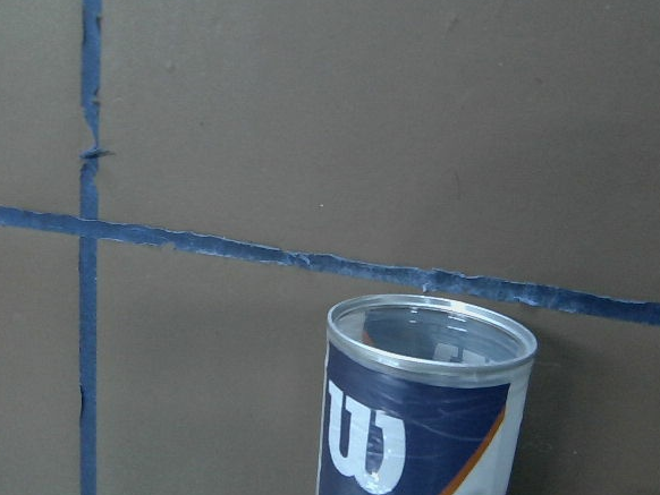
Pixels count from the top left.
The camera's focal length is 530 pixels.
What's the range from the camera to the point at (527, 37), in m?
0.211 m.
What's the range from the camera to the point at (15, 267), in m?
0.280 m.
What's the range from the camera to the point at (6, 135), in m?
0.268 m.
